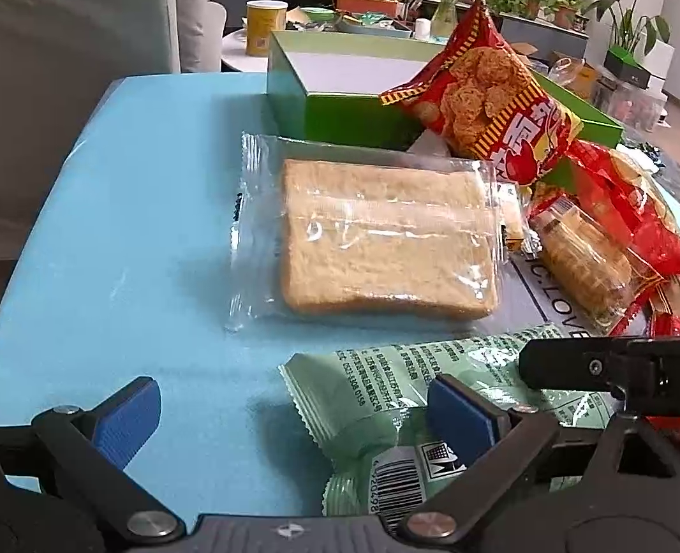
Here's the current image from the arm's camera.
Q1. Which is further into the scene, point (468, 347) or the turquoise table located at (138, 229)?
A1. turquoise table located at (138, 229)

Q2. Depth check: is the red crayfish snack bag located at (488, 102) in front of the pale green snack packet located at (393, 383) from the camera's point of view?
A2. no

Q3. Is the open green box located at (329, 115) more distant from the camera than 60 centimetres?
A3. no

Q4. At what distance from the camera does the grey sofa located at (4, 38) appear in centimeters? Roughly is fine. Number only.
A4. 39

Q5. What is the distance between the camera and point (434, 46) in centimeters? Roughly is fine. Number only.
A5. 47

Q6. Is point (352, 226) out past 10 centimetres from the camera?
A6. yes

